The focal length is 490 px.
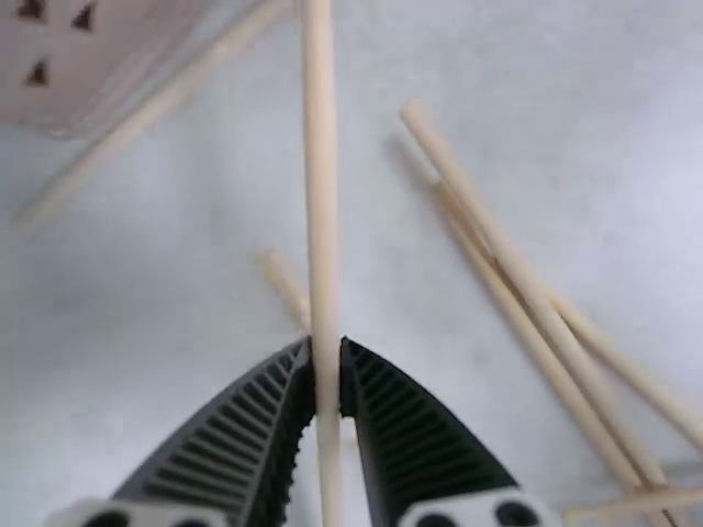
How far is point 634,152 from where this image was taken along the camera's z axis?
138mm

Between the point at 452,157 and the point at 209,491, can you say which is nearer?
the point at 209,491

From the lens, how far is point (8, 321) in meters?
0.158

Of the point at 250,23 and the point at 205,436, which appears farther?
the point at 250,23

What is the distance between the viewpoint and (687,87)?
0.132 meters

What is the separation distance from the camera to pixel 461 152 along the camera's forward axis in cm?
13.9

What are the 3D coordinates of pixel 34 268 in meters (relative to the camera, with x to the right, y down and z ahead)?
(-0.097, 0.001, 0.152)

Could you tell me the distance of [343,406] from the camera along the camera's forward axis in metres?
0.120

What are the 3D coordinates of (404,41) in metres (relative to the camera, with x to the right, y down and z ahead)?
(0.013, -0.058, 0.129)

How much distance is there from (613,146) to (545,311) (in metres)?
0.051

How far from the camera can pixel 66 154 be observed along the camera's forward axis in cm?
14.0

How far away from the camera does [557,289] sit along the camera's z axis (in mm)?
151

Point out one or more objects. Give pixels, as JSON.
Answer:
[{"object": "basket", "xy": [100, 56]}]

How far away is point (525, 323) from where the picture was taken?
15.5 cm

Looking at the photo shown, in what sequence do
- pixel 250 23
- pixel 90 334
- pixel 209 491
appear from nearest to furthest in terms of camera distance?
pixel 209 491 < pixel 250 23 < pixel 90 334

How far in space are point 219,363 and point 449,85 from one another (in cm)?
11.0

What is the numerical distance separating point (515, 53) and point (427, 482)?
0.107 meters
